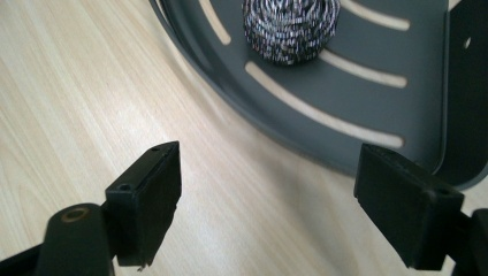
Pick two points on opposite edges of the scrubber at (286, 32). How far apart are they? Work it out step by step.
Physical size: about 5.5 cm
Edges: (244, 32), (334, 32)
Apparent size = 334 - 244 = 90 px
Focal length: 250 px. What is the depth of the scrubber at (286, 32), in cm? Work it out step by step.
Distance = focal length * physical size / apparent size = 250 * 5.5 / 90 = 15.3 cm
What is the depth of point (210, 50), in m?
0.186
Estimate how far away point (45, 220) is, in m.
0.190
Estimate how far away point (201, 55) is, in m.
0.186
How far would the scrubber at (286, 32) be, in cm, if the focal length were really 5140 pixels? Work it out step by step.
Distance = focal length * physical size / apparent size = 5140 * 5.5 / 90 = 314.1 cm
